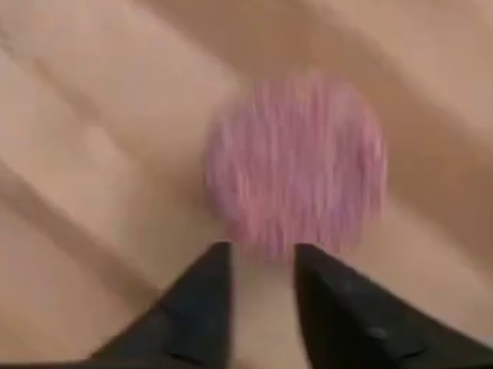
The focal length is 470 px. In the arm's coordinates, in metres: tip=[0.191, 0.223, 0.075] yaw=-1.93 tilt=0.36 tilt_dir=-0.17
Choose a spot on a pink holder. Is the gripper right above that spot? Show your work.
Pink holder: pixel (294, 167)
Spot straight below the gripper: (269, 238)
Error right in the picture ≈ 0.007 m
Error up in the picture ≈ 0.023 m
Picture right, in the arm's axes = (cos(yaw), sin(yaw)) = (cos(-1.93), sin(-1.93)) = (-0.352, -0.936)
Picture up, in the arm's axes = (-sin(yaw), cos(yaw)) = (0.936, -0.352)
Move = error right × picture right + error up × picture up = 0.007 × (-0.352, -0.936) + 0.023 × (0.936, -0.352) = (0.019, -0.015) m
Target = tip + move = (0.191, 0.223) + (0.019, -0.015) = (0.210, 0.208) m
Distance to move = √(0.019² + (-0.015)²) = 0.024 m
Lined up (within 0.02 m)? 0.024 ≥ 0.02, so no
